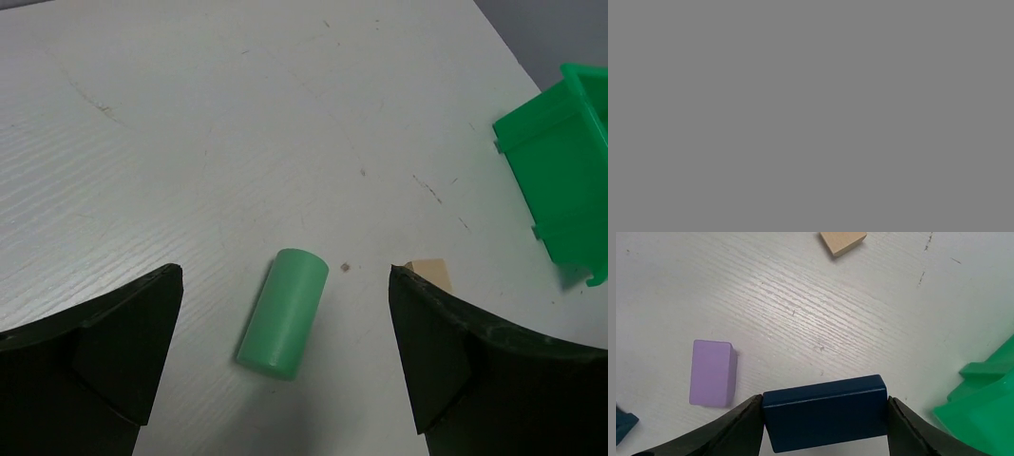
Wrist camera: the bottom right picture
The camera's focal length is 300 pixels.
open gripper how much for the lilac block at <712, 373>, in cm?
About 3.5 cm
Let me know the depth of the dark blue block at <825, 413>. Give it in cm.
About 13.7 cm
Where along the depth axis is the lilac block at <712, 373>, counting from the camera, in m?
About 0.237 m
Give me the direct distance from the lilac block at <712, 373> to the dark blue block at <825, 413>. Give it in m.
About 0.140 m
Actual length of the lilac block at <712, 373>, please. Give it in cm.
About 5.4 cm
